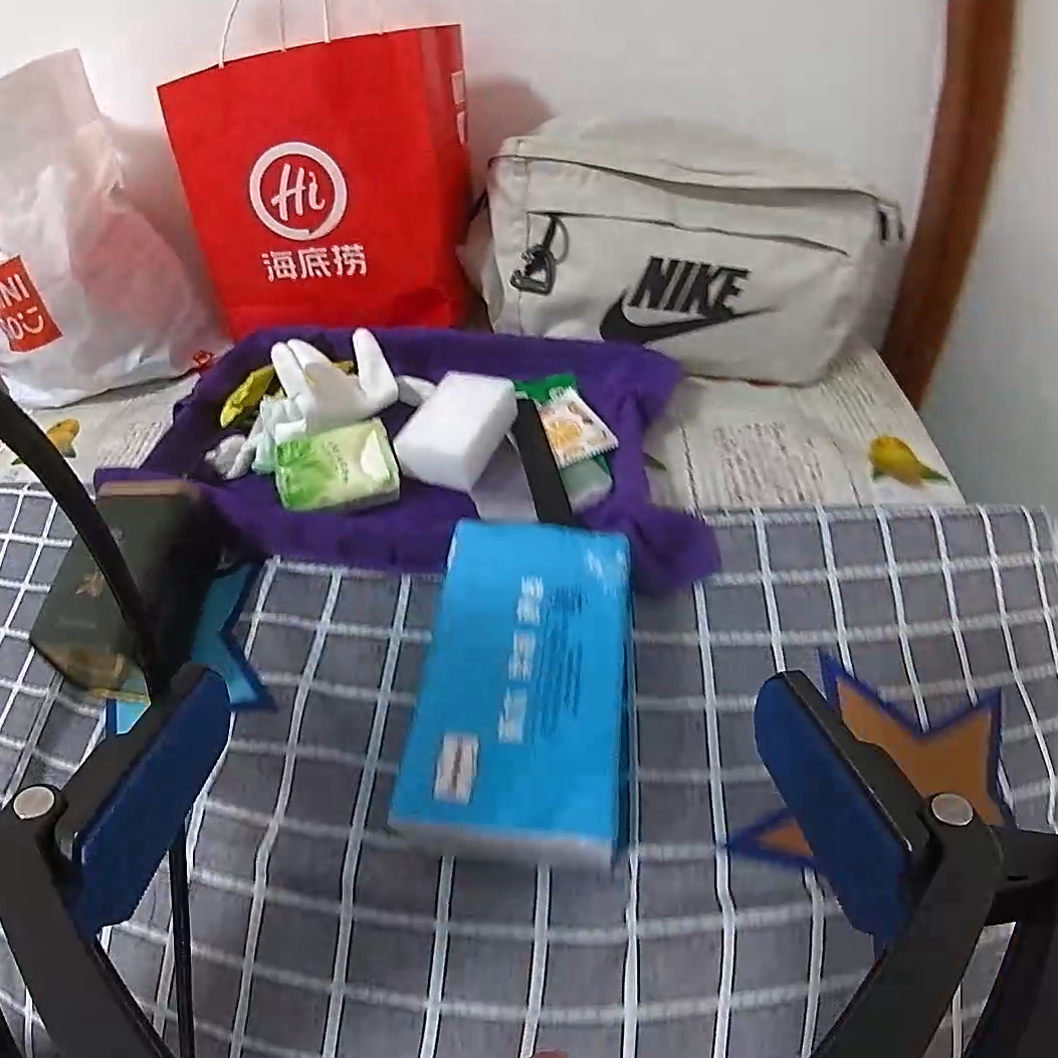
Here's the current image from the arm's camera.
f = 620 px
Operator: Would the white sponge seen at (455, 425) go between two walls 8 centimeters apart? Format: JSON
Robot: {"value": true}
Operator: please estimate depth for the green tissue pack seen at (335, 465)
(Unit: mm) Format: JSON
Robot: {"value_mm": 378}
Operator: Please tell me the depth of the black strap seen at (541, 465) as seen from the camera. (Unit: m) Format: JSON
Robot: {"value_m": 0.399}
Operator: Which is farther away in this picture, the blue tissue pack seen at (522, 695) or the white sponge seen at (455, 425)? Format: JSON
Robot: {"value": "white sponge"}
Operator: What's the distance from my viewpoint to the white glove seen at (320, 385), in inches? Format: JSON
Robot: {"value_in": 15.6}
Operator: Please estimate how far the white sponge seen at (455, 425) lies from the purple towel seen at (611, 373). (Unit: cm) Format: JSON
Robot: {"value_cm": 13.6}
